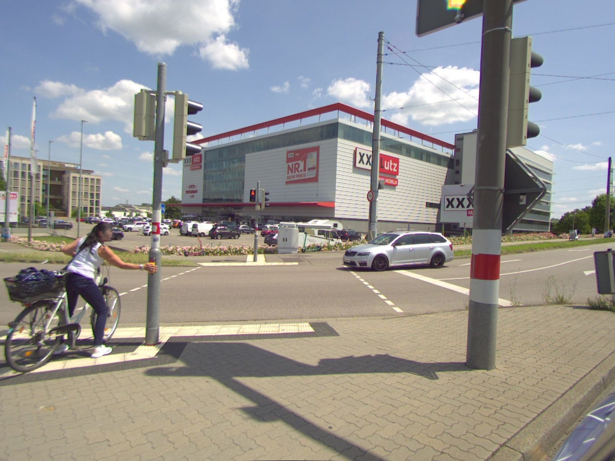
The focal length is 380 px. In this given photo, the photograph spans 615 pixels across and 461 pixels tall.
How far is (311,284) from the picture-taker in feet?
33.5

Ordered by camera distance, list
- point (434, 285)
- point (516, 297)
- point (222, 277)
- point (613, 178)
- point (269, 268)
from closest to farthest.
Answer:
point (516, 297)
point (434, 285)
point (222, 277)
point (269, 268)
point (613, 178)

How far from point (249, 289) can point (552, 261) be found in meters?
14.8

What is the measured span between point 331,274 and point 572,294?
636 cm

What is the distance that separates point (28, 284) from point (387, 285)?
27.0 ft

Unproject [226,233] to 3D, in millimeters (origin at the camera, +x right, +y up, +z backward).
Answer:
(-11223, -460, -52430)

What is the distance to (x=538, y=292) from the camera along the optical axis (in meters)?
9.17

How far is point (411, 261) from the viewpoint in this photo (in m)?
14.6

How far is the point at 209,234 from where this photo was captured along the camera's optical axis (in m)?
51.1

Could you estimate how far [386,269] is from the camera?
46.2 feet

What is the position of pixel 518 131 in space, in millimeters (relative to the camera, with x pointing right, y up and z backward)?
(2238, 1009, -4135)

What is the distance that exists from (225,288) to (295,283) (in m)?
1.94

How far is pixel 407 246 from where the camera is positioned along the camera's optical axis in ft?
47.7

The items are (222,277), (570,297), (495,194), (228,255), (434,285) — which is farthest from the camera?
(495,194)

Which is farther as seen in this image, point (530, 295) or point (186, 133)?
point (530, 295)

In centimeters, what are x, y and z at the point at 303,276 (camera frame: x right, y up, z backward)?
(-13, -140, -1217)

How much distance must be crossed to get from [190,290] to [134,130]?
5159 millimetres

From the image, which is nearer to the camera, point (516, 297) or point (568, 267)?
point (516, 297)

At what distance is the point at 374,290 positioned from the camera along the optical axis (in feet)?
30.7

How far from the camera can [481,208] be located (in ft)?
139

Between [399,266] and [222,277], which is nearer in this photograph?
[222,277]

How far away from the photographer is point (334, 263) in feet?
55.0

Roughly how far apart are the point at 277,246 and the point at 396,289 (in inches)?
528
